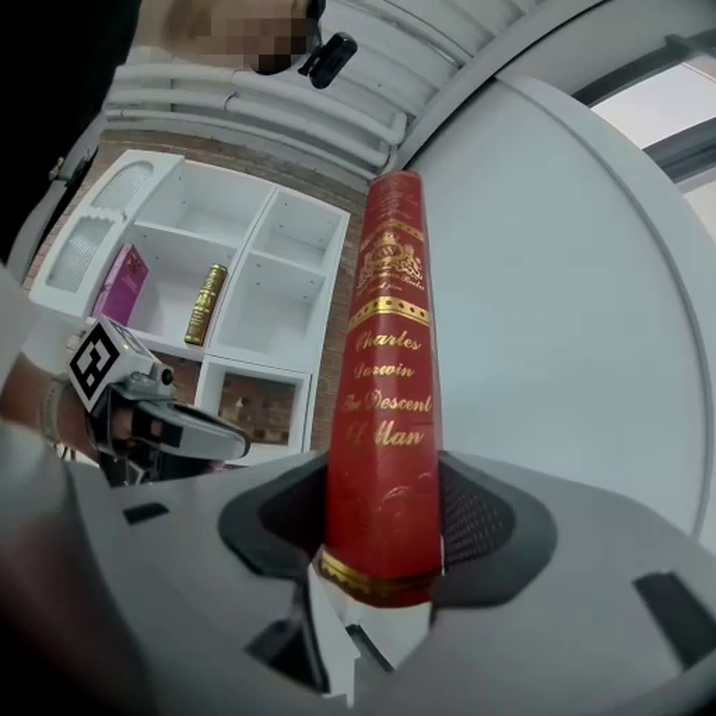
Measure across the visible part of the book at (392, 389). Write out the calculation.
Physical span ~ 4.7 cm
Edge pixels: (339, 389), (437, 389)
Span in pixels = 437 - 339 = 98 px
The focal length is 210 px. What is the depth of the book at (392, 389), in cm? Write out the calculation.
Depth = focal length * physical span / span in pixels = 210 * 4.7 / 98 = 10.1 cm
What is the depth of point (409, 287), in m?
0.11
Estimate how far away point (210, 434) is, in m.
0.14
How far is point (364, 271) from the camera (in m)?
0.12
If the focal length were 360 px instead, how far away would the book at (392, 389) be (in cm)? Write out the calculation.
Depth = focal length * physical span / span in pixels = 360 * 4.7 / 98 = 17.3 cm
